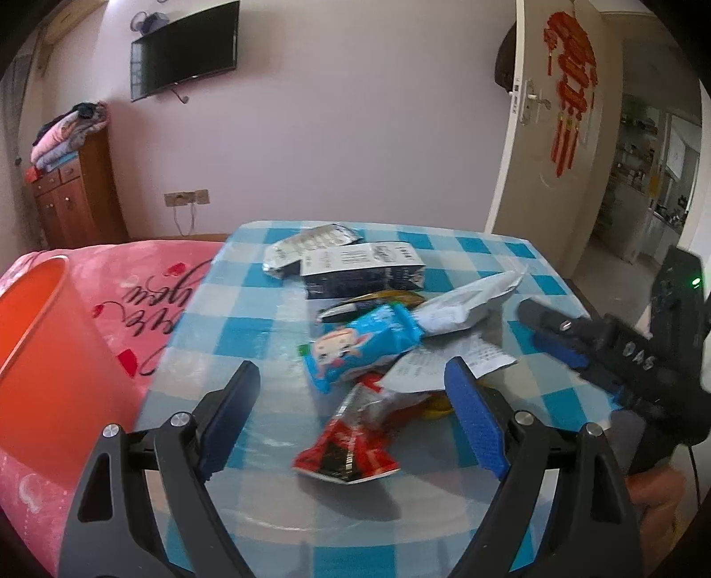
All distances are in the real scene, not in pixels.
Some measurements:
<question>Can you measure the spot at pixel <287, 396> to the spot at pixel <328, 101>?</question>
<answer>Approx. 135.3 cm</answer>
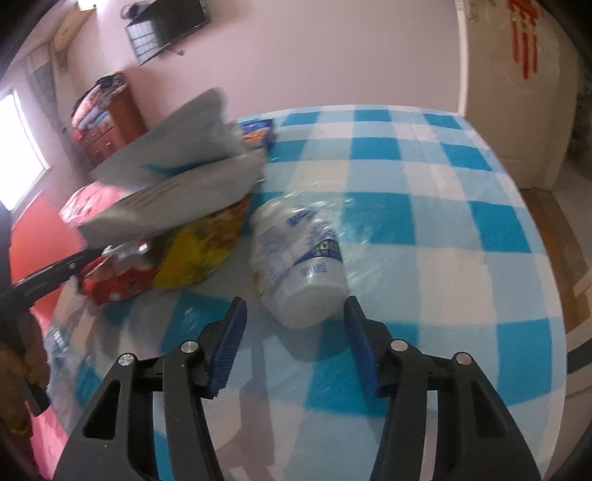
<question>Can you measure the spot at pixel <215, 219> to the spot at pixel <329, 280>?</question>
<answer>Approx. 10.0 cm</answer>
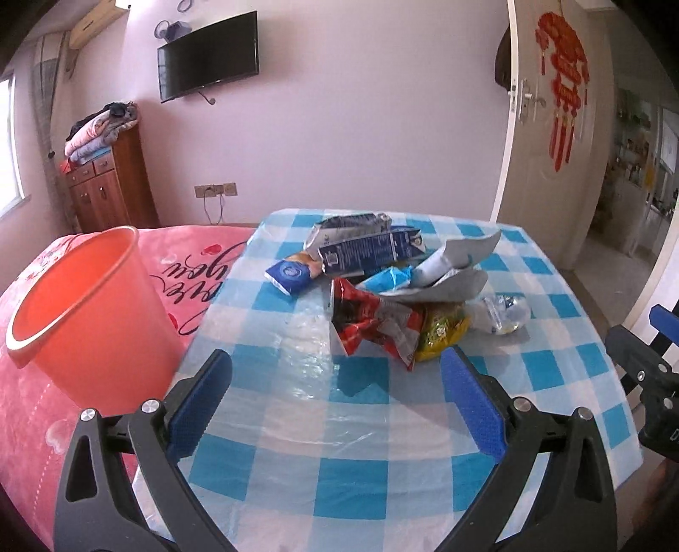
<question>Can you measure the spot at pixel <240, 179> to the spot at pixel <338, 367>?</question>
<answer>Approx. 159.0 cm</answer>
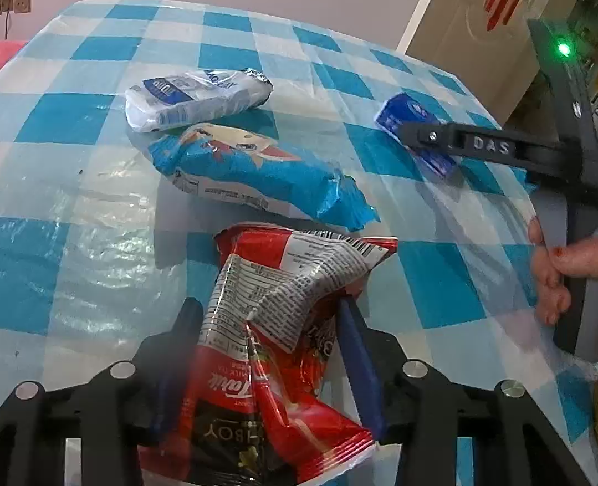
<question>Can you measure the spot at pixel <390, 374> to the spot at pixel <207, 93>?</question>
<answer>Approx. 17.7 cm</answer>
